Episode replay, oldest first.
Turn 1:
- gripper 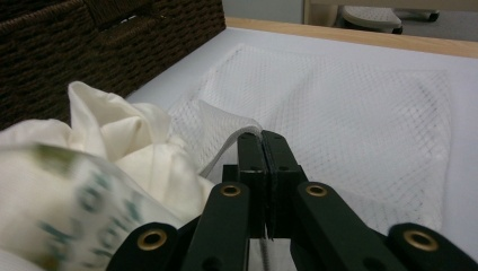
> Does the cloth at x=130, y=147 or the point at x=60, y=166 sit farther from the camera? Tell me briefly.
The cloth at x=130, y=147, I'd say.
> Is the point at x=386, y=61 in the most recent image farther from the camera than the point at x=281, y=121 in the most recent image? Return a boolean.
true
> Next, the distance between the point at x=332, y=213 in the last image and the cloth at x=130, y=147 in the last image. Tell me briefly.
approx 138 millimetres
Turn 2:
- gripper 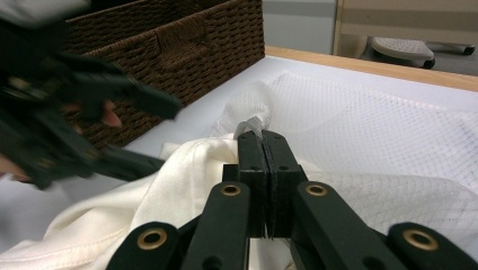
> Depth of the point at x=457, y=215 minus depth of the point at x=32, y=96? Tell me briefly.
Roughly 29 millimetres farther from the camera.
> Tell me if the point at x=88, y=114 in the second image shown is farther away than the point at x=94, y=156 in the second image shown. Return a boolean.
true
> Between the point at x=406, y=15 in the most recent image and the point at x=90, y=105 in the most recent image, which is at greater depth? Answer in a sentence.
The point at x=406, y=15 in the most recent image is the farther one.
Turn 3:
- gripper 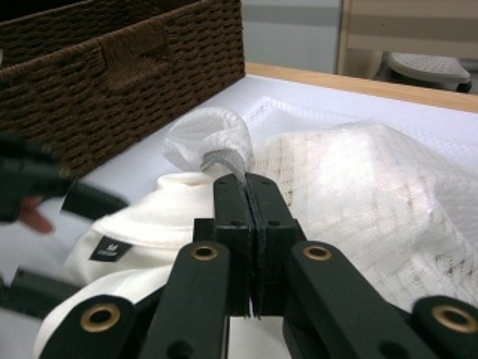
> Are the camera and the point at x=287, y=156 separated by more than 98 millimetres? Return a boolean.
true
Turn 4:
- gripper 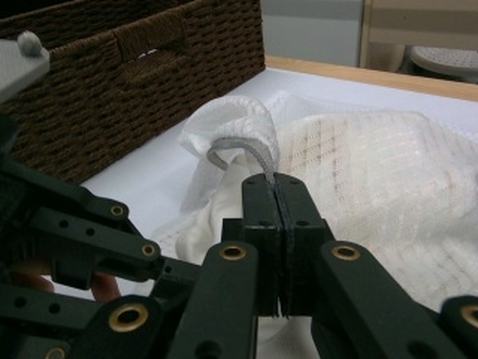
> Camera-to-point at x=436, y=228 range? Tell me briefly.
About 143 millimetres.
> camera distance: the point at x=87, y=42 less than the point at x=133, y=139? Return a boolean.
true
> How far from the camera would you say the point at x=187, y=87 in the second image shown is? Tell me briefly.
Roughly 365 millimetres from the viewpoint.
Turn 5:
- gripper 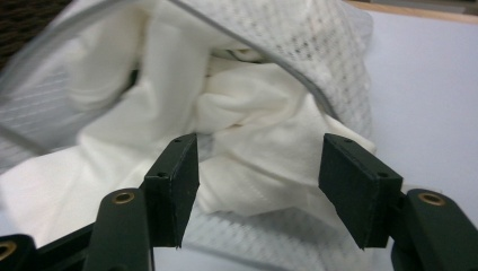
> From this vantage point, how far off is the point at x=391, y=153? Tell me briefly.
168 millimetres from the camera.
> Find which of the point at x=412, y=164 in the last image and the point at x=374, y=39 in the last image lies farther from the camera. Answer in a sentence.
The point at x=374, y=39 in the last image is deeper.
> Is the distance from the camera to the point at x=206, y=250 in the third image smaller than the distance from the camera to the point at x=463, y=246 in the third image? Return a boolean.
true
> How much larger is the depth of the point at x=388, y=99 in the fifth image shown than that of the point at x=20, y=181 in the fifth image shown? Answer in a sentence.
I'd say 50 millimetres.
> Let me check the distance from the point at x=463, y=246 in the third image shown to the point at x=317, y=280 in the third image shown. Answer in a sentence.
I'd say 157 millimetres.
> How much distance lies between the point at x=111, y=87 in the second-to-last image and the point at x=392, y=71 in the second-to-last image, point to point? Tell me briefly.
Close to 1734 millimetres.
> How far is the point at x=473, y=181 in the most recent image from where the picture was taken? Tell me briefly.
152 millimetres.
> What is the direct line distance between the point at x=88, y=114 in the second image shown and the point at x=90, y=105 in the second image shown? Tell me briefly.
Around 10 millimetres, point to point.
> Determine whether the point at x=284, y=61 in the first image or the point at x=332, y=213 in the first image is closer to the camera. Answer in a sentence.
The point at x=332, y=213 in the first image is closest.
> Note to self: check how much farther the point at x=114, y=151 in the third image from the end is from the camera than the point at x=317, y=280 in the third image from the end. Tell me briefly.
281 millimetres farther.
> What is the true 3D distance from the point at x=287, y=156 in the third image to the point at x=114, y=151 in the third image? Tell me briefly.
Estimated: 218 millimetres.
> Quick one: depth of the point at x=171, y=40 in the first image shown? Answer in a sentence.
It's roughly 356 millimetres from the lens.
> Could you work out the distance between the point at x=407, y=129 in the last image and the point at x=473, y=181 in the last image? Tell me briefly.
approx 49 millimetres
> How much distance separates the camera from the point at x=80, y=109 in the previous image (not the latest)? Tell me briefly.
Roughly 298 millimetres from the viewpoint.
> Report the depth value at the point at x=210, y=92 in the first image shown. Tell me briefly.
Approximately 306 millimetres.
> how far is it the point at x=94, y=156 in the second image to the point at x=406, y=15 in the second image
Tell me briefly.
roughly 1424 millimetres
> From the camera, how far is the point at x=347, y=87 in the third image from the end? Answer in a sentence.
The point at x=347, y=87 in the third image from the end sits about 451 millimetres away.
